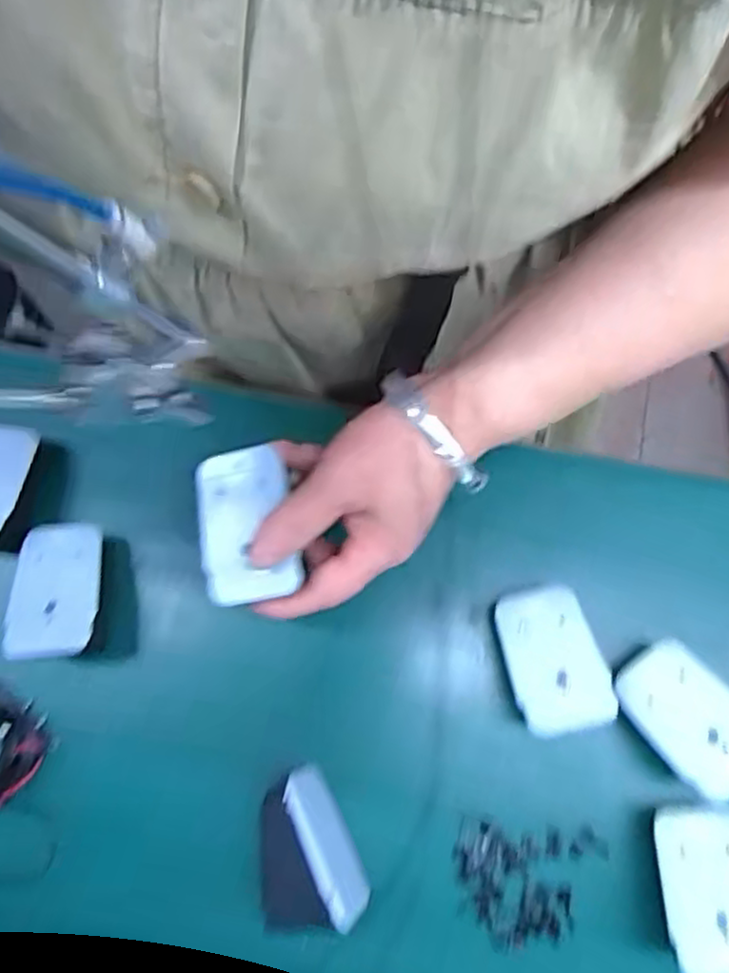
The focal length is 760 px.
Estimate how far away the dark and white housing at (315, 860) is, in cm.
36.6
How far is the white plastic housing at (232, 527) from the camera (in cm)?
34.8
